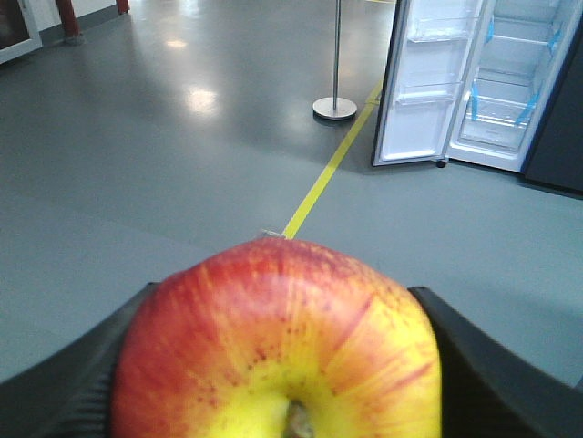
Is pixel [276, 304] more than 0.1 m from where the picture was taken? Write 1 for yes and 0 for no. 0
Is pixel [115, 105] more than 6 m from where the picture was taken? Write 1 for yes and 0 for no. 0
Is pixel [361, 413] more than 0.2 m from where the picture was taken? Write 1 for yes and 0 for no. 0
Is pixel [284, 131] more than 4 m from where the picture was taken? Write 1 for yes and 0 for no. 0
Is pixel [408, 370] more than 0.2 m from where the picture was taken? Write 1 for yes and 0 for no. 0
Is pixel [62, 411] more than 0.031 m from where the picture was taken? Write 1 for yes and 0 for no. 1
